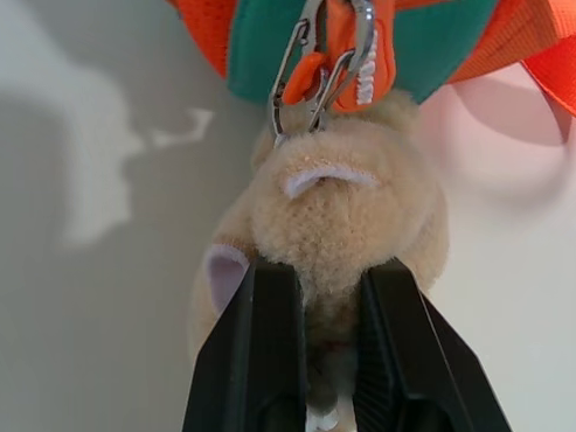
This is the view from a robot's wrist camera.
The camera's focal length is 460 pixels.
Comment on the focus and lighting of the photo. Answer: The image is somewhat soft, with shadows falling across the pale surface.
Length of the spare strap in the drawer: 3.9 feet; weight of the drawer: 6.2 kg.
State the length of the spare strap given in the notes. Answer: 3.9 feet
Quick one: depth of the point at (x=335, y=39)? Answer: 7.6 cm
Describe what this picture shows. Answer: A black two-fingered gripper is at a fluffy tan plush toy on a pale surface, with metal clips and an orange and green fabric item just beyond it.
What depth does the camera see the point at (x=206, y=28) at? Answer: 11.5 cm
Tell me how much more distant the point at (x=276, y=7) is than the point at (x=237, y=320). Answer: 3.1 cm
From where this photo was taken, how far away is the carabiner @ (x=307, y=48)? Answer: 8.3 cm
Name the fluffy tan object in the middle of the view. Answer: A plush toy
